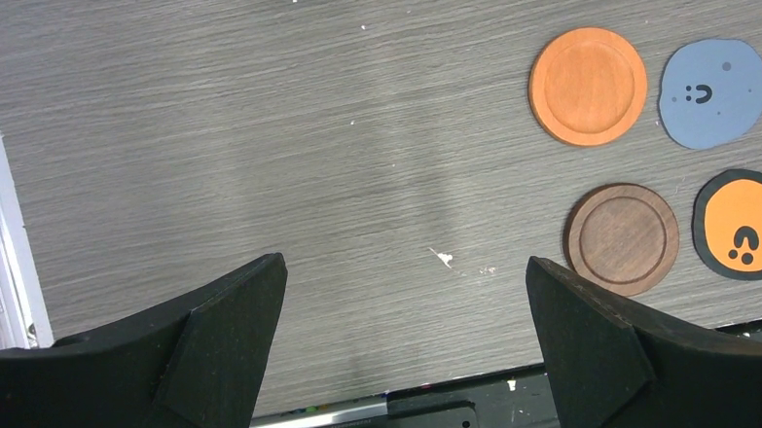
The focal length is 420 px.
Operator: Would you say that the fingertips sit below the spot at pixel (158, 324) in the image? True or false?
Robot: False.
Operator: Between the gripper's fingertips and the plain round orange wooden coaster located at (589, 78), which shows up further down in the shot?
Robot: In the shot, the gripper's fingertips appear further down.
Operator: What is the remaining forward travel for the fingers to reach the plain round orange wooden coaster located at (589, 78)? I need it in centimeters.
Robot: The plain round orange wooden coaster located at (589, 78): 20.0 centimeters.
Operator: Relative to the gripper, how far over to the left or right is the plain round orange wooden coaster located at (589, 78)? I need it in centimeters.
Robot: That's 13.9 centimeters to the right.
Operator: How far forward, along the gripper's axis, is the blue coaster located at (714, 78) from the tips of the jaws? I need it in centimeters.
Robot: 20.4 centimeters in the pointing direction.
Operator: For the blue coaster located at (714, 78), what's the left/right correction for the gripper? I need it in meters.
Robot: Best guess: 0.239 meters to the right.
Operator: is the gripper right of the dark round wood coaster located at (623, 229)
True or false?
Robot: false
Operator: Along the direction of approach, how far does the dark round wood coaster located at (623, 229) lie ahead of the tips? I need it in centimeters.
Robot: The dark round wood coaster located at (623, 229) is 11.7 centimeters ahead.
